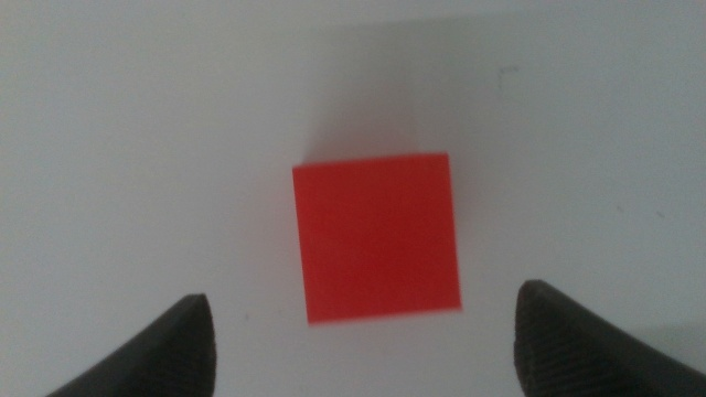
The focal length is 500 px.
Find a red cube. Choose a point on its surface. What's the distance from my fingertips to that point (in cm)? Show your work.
Where the fingertips would meet: pixel (369, 328), depth: about 11.9 cm
Red cube: pixel (373, 202), depth: about 15.8 cm
Ahead = object depth - fingertip depth = 15.8 - 11.9 = 3.9 cm
Right of the fingertips: about 0.3 cm
Down from the fingertips: about -3.0 cm
Total distance = sqrt(ahead^2 + right^2 + down^2) = sqrt(3.9^2 + 0.3^2 + (-3.0)^2) = 4.9 cm
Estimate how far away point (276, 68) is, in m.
0.207
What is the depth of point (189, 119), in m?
0.206
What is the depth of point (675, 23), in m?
0.214
